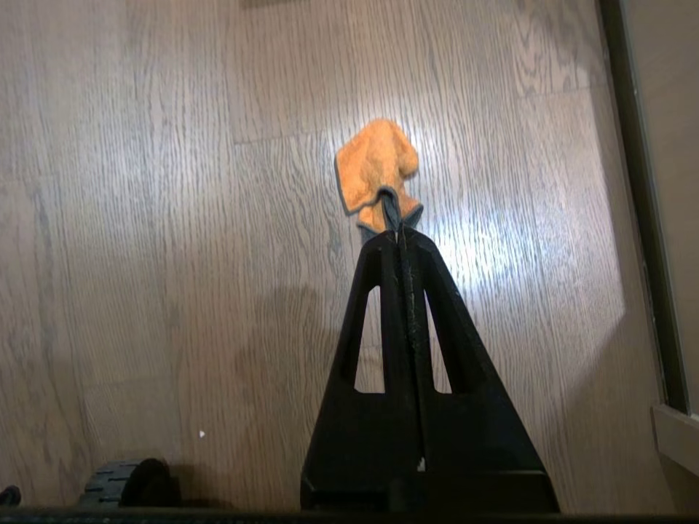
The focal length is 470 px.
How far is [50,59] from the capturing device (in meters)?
0.649

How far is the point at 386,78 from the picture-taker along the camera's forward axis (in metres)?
0.616

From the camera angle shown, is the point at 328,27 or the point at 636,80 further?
the point at 328,27

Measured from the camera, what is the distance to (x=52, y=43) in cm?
64.9

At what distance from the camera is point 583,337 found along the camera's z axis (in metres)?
0.589

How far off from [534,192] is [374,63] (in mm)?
270

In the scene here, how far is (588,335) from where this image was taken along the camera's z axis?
588 mm

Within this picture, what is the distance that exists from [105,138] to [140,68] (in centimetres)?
10.8

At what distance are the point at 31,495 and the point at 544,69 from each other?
88.9 centimetres

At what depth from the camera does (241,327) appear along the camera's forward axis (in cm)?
61.8

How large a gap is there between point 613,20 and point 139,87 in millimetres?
619

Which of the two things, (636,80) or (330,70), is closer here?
(636,80)

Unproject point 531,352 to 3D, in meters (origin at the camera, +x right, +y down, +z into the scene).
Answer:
(0.231, 0.114, 0.592)

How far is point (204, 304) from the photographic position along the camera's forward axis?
622 mm

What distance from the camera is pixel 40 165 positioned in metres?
0.645

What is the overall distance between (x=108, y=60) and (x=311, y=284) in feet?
1.370

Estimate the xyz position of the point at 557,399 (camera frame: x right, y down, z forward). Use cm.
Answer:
(26.3, 17.5, 58.8)

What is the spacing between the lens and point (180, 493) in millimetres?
615

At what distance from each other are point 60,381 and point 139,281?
0.574 feet

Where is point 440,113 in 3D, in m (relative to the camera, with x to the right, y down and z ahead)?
(0.118, -0.196, 0.610)
